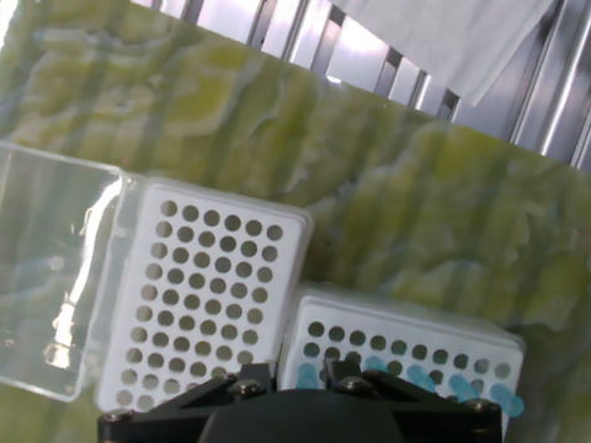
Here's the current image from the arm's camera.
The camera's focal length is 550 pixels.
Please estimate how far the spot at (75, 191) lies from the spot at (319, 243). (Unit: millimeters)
Around 141 millimetres
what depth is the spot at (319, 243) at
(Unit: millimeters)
Around 322 millimetres
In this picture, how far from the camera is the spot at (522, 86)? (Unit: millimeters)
Around 321 millimetres
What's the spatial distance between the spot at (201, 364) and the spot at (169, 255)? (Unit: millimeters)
Around 56 millimetres
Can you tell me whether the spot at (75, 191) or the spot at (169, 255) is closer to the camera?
The spot at (169, 255)
